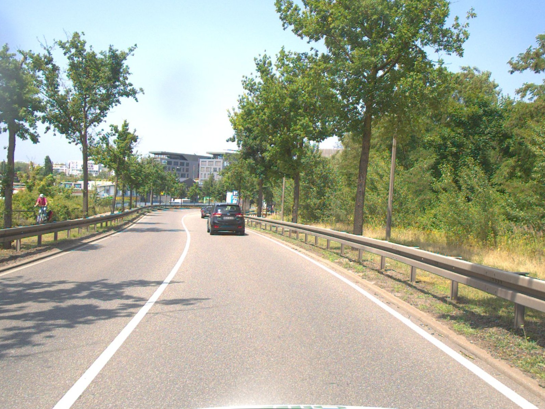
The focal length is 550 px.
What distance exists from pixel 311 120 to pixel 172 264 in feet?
51.7

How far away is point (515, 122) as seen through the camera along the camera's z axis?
32057mm

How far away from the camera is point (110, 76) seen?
27.8 metres

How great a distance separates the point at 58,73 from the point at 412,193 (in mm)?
24485

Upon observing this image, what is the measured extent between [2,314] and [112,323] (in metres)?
1.74

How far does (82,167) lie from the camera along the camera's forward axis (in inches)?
1105

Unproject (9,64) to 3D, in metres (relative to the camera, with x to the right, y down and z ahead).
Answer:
(-7.66, -3.87, 15.98)

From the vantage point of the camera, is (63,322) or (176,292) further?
(176,292)

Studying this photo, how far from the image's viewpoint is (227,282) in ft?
36.1

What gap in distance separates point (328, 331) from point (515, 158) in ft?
96.0

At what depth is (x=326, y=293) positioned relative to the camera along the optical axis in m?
9.61

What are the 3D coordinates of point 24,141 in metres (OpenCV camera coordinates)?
(-7.63, -1.83, 16.93)

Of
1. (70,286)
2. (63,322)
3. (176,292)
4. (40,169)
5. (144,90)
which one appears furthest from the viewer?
(40,169)

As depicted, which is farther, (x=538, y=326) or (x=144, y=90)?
(x=144, y=90)

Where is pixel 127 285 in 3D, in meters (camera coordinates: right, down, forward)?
(-2.74, 1.45, 10.40)

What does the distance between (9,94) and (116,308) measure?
10418 millimetres

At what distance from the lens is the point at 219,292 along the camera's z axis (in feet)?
31.3

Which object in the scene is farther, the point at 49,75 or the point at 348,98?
the point at 49,75

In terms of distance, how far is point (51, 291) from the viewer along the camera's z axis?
9.62 metres

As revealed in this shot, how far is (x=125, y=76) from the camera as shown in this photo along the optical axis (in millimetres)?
29424

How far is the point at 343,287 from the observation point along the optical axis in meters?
10.4

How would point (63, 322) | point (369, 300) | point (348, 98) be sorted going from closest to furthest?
point (63, 322) < point (369, 300) < point (348, 98)

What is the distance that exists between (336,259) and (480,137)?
96.8 feet
